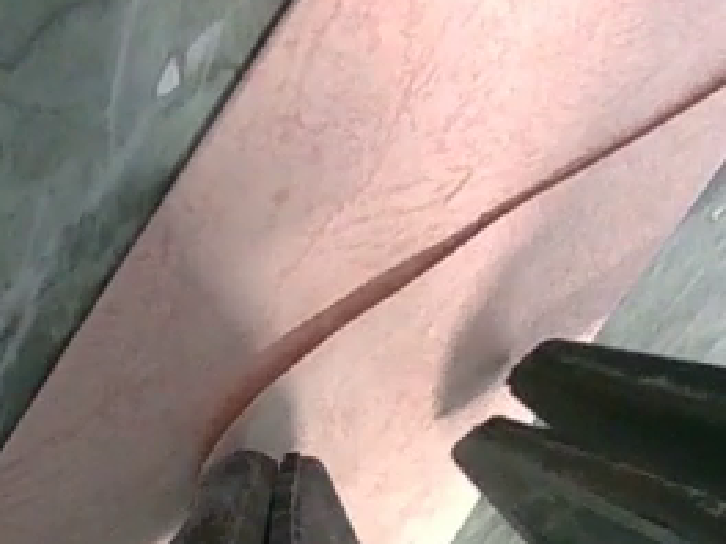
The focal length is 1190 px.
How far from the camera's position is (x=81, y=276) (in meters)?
0.111

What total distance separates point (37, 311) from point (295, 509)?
0.032 metres

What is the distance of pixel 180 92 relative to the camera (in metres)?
0.108

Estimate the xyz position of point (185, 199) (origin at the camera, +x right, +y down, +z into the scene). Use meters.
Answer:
(-0.017, -0.007, 0.114)

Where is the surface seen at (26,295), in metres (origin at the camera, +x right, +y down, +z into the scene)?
(-0.031, 0.002, 0.107)

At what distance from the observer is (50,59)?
9.5 cm

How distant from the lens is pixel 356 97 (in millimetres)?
123

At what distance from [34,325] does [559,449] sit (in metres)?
0.078

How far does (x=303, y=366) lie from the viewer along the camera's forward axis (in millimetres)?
144

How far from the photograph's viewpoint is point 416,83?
13.0 centimetres

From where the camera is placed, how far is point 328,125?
12.3 cm

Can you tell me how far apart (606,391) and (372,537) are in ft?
0.144

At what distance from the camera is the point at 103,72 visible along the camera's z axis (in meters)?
0.100

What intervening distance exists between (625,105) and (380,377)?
51 mm

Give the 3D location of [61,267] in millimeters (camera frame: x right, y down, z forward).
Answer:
(-28, 0, 109)

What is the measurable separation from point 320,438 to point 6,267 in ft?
0.206

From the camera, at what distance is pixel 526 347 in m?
0.190
